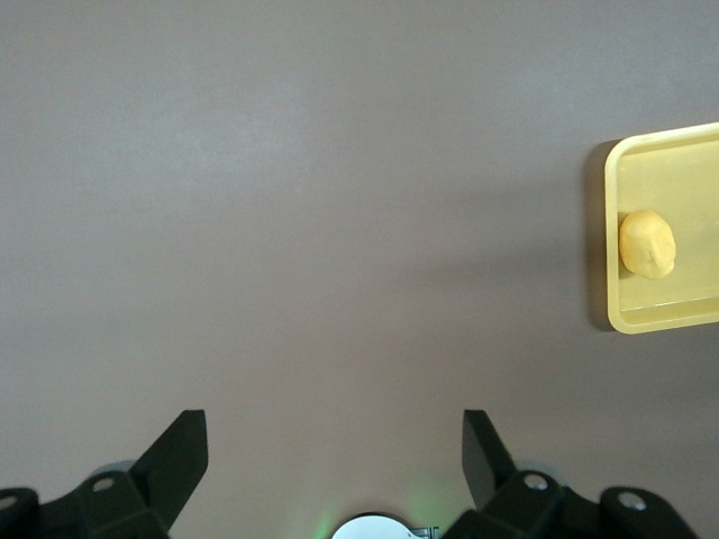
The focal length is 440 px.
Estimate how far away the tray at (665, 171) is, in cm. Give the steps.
Physical span ~ 26.2 cm
Edge pixels: (661, 131), (661, 329)
Span in the image = 329 - 131 = 198 px
Depth = focal length * physical span / span in the image = 440 * 26.2 / 198 = 58.2 cm
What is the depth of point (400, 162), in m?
0.563
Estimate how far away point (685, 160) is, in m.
0.557
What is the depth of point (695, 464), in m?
0.657
